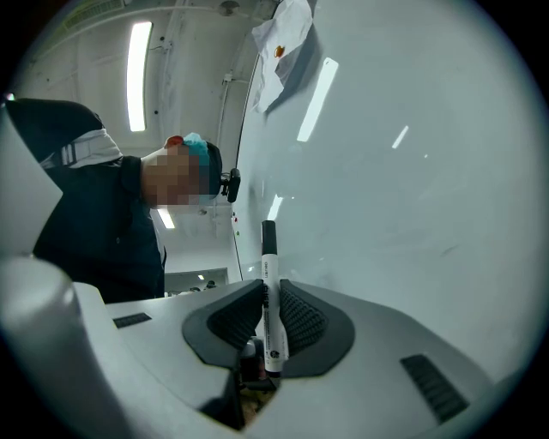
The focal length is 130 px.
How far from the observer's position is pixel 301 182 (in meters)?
0.18

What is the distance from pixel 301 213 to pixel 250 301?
132 mm

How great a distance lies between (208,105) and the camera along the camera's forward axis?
1.29m

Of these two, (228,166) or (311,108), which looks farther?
(228,166)

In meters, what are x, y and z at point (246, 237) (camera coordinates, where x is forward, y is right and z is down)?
(0.547, -0.119, 0.089)

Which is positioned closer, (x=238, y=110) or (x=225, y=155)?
(x=238, y=110)

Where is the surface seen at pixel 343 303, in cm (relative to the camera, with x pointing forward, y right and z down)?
(6.3, 4.1, 5.1)

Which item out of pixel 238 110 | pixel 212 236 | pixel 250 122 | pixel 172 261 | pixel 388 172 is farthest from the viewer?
pixel 212 236

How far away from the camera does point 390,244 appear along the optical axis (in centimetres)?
8.0

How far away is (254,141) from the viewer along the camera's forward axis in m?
0.36

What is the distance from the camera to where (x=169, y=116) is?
3.898 ft

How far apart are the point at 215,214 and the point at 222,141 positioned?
68.87 inches

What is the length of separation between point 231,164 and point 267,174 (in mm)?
2082

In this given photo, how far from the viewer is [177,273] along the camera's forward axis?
2.63m

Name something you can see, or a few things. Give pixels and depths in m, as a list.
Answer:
- whiteboard marker (269, 300): 0.102 m

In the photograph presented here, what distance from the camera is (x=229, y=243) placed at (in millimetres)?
3702

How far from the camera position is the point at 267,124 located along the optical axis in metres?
0.26

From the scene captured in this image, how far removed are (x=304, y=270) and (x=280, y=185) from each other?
0.15m
